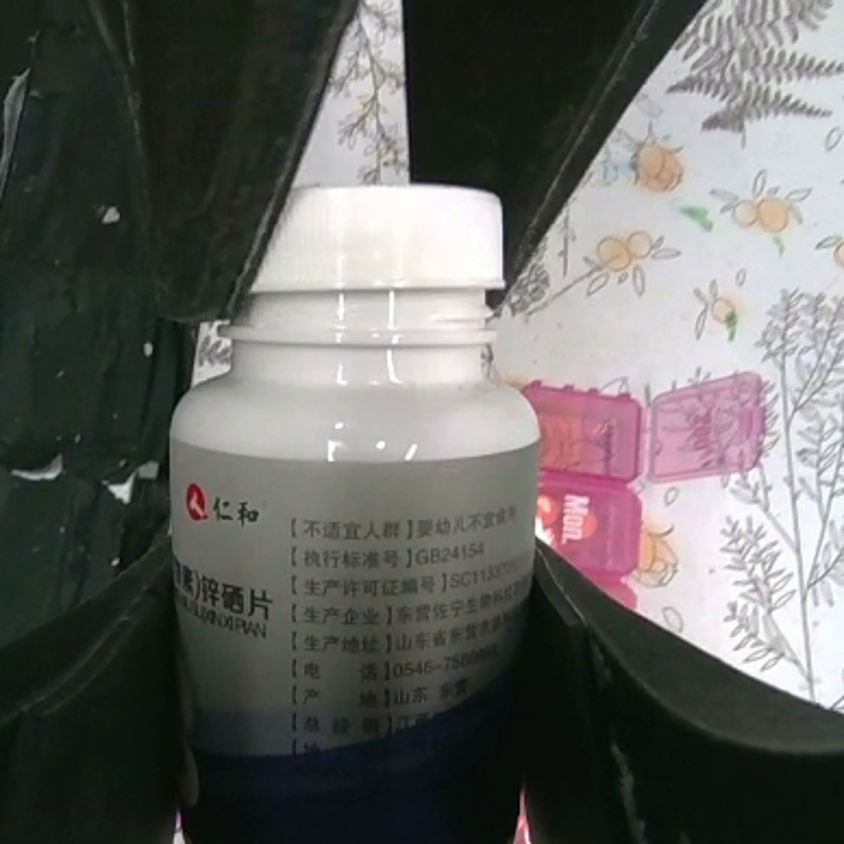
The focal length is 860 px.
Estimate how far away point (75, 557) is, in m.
0.271
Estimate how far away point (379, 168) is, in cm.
30.3
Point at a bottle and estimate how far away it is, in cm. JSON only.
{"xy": [355, 466], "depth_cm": 9.5}
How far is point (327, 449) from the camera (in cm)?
9.6
